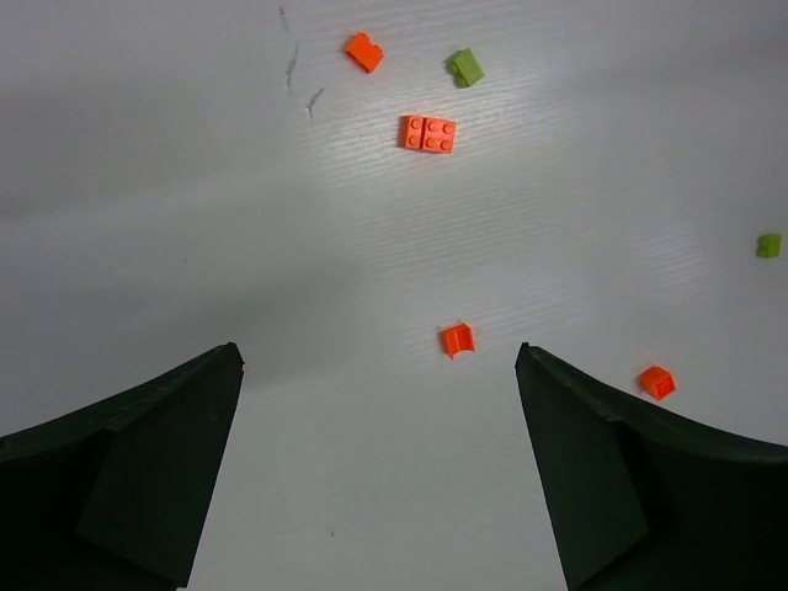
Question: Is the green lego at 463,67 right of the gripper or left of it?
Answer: The side of the gripper that the green lego at 463,67 is on is the right.

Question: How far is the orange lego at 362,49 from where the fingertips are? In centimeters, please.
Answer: The straight-line distance between the gripper tips and the orange lego at 362,49 is 15.5 cm.

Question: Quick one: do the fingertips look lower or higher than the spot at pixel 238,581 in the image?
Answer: In the image, the fingertips appear higher than the spot at pixel 238,581.

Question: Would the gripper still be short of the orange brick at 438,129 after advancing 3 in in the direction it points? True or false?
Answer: true

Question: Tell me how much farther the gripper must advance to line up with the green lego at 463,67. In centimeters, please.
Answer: Ignoring sideways offset, the green lego at 463,67 is ahead of the fingertips along the gripper's pointing direction by 16.1 cm.

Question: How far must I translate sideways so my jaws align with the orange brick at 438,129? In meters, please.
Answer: Measured left/right from the fingertips, the orange brick at 438,129 sits 0.028 m right.

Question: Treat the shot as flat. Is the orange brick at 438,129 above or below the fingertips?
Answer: The orange brick at 438,129 appears above the fingertips in the shot.

